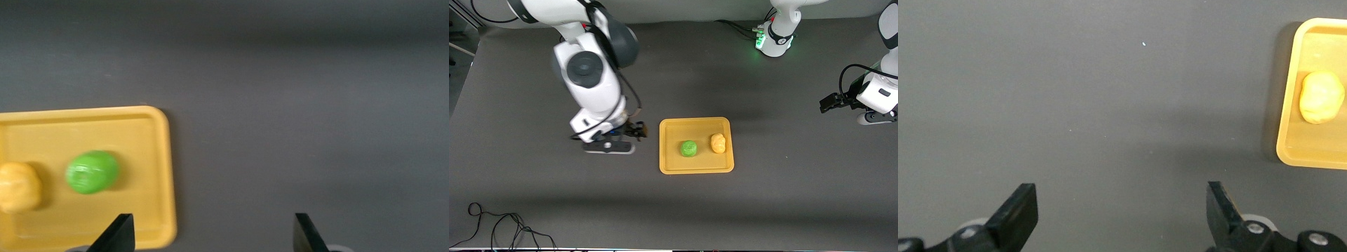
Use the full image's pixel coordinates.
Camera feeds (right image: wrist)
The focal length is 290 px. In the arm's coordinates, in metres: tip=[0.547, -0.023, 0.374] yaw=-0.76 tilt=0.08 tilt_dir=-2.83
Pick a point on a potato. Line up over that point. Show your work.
Potato: pixel (1321, 97)
Where the gripper would land: (1143, 92)
Offset right in the picture: about 0.297 m
Offset up in the picture: about -0.006 m
Picture right, in the arm's axes = (cos(yaw), sin(yaw)) = (cos(-0.76), sin(-0.76)) = (0.725, -0.689)
Picture up, in the arm's axes = (-sin(yaw), cos(yaw)) = (0.689, 0.725)
Move = offset right * picture right + offset up * picture up = 0.297 * (0.725, -0.689) + (-0.006) * (0.689, 0.725) = (0.211, -0.209) m
Goal = tip + move = (0.547, -0.023) + (0.211, -0.209) = (0.758, -0.232) m
Length of the move = sqrt(0.211^2 + (-0.209)^2) = 0.297 m
Already lined up (within 0.02 m)? 0.297 >= 0.02, so no
